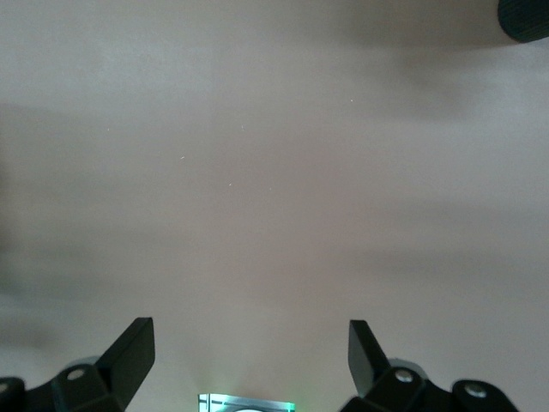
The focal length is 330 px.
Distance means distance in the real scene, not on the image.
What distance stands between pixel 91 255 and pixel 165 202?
183 mm

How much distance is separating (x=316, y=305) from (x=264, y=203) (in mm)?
209

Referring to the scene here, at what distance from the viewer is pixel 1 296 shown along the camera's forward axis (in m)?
0.64

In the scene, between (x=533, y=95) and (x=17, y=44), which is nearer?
(x=533, y=95)

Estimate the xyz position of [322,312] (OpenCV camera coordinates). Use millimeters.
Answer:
(84, 190, 601)

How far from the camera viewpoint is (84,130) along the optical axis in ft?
1.79

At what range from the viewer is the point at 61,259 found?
61.2cm

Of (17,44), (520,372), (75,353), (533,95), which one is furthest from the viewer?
(75,353)

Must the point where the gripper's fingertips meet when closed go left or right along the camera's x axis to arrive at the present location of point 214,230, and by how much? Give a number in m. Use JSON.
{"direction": "left", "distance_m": 0.098}

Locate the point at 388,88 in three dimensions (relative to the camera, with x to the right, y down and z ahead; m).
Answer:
(0.167, -0.178, 0.496)

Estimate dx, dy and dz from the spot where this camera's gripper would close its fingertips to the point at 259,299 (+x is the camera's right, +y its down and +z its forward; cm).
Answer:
(-2.1, 10.9, 44.0)

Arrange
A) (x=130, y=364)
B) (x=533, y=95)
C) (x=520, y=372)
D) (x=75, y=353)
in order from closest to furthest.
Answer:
(x=130, y=364), (x=533, y=95), (x=520, y=372), (x=75, y=353)

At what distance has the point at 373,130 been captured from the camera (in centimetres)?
51.3

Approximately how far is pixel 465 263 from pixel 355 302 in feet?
0.65

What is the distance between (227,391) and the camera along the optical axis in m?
0.66

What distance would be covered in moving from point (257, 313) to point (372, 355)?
520 millimetres

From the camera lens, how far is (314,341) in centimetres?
61.8

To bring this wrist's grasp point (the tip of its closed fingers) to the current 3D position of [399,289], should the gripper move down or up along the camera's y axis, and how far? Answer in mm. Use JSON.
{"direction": "down", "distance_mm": 84}

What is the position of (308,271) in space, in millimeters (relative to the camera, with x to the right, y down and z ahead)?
(55, 113, 582)

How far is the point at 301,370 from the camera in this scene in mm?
638

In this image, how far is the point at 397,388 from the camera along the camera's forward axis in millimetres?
99

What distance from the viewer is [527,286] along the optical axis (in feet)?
1.84

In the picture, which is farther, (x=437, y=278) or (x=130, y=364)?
(x=437, y=278)

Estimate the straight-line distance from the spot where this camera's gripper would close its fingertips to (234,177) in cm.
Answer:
40.3

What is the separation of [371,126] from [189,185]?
1.013 feet

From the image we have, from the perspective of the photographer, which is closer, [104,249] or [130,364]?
[130,364]

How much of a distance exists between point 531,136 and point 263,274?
47.6 centimetres
